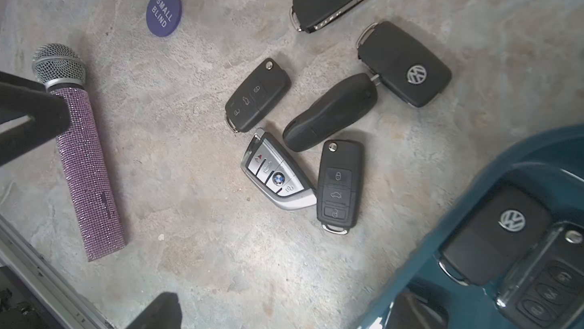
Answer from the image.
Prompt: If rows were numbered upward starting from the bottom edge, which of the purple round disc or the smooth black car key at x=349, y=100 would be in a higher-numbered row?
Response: the purple round disc

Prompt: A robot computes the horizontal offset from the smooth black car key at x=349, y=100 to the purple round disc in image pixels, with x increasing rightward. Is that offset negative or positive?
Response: negative

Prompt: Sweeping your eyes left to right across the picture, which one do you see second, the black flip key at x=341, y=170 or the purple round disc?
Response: the black flip key

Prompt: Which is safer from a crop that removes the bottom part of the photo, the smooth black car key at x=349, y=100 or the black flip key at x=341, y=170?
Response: the smooth black car key

